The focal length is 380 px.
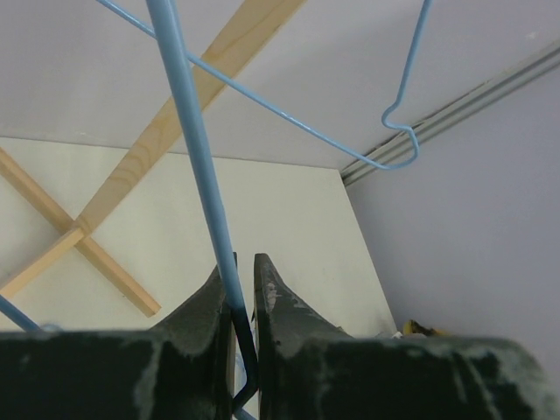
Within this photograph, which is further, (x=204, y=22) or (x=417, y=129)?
(x=417, y=129)

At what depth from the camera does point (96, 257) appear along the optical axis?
43.6 centimetres

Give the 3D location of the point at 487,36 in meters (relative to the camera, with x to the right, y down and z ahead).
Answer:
(0.304, -0.256, 0.579)

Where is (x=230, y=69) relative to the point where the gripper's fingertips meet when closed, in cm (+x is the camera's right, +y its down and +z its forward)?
(-1.8, -10.7, 8.6)

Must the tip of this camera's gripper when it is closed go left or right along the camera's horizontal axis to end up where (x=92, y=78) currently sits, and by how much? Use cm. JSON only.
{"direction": "left", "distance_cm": 19.3}

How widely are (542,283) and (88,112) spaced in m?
0.767

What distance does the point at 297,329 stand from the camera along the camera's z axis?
0.075 meters

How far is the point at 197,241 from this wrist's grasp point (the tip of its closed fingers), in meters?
0.429

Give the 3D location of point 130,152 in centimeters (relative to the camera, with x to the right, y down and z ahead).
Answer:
(-12.7, -4.9, 31.3)

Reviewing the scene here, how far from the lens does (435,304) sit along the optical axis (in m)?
0.810

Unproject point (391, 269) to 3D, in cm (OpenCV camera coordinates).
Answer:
(25.0, 13.6, 87.6)

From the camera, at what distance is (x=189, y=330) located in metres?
0.074

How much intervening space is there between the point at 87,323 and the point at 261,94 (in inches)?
14.57

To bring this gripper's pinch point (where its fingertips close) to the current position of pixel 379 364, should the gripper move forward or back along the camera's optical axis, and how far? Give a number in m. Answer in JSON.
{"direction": "back", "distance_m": 0.116}

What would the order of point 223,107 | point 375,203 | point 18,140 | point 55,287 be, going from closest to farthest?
point 55,287 < point 18,140 < point 223,107 < point 375,203

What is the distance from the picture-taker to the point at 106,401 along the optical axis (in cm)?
2.9

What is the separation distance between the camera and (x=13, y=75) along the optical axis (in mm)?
361

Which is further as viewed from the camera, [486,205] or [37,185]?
[486,205]

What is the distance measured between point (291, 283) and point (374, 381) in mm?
638

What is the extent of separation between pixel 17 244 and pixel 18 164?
10.1cm

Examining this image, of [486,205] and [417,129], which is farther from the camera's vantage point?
[417,129]

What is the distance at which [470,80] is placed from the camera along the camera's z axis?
69.5 centimetres

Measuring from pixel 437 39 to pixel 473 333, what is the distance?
0.547 metres

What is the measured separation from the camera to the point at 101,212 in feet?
1.240

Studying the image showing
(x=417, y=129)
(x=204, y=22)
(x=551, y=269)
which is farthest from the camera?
(x=417, y=129)

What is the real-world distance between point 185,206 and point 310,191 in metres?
0.307

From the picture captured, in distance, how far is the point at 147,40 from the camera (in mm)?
379
